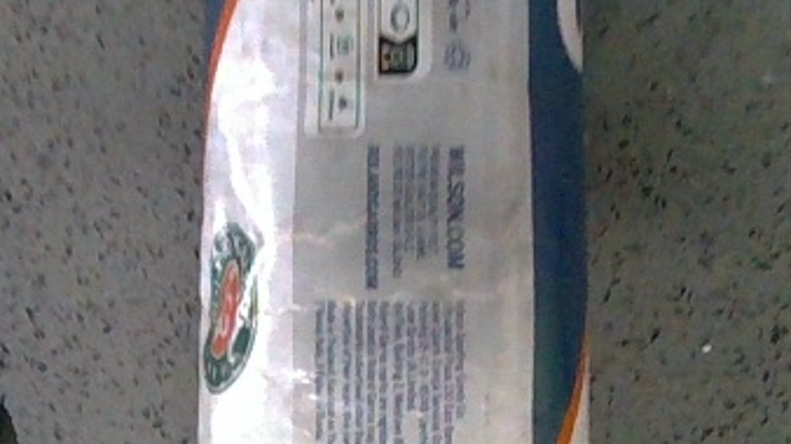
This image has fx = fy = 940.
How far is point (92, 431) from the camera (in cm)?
23.1
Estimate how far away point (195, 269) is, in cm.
22.9
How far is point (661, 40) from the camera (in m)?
0.211
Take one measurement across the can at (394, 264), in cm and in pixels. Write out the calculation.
Actual size ≈ 6.9 cm
Endpoints: (202, 264), (586, 264)
Size in the image = 586 - 202 = 384 px
